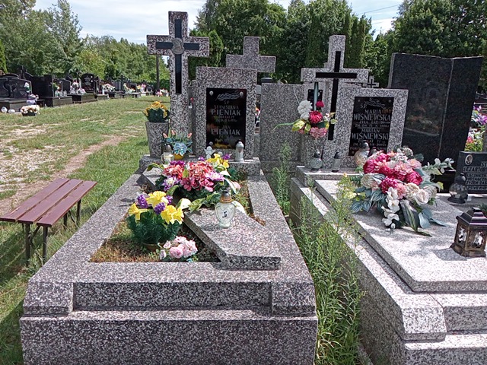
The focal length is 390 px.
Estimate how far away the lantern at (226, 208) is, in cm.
193.1
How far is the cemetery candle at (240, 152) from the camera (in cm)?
349.4
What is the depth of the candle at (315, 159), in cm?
356.8
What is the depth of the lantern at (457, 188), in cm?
316.5
